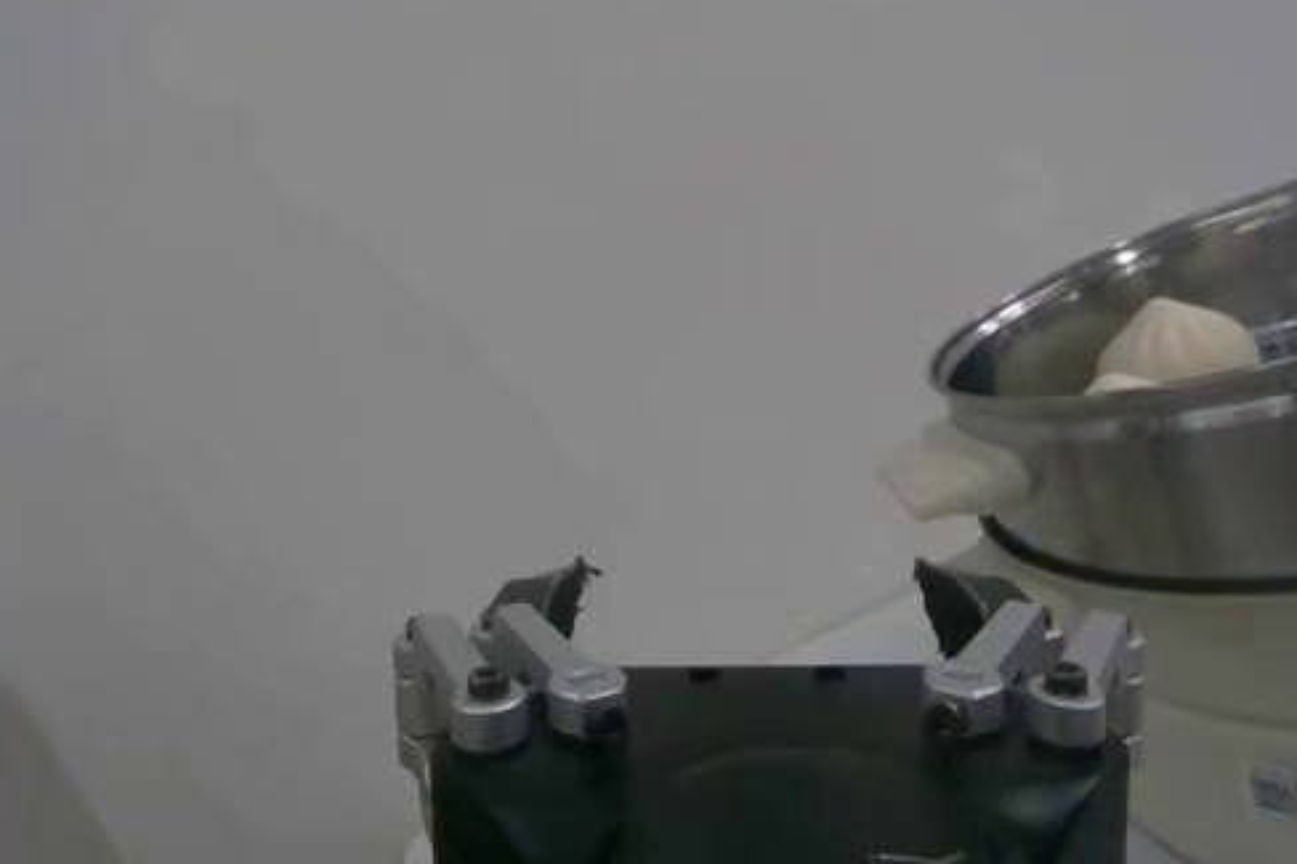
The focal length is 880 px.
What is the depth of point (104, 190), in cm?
60.1
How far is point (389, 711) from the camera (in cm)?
68.3
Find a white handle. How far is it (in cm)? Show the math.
Pixel: (952, 474)
Edges: (909, 510), (998, 448)
Size in the image = sqrt((998 - 909)**2 + (510 - 448)**2) = 108 px
Physical size ~ 4.3 cm
Depth = focal length * physical size / size in the image = 880 * 4.3 / 108 = 35.0 cm
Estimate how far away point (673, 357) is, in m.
0.665
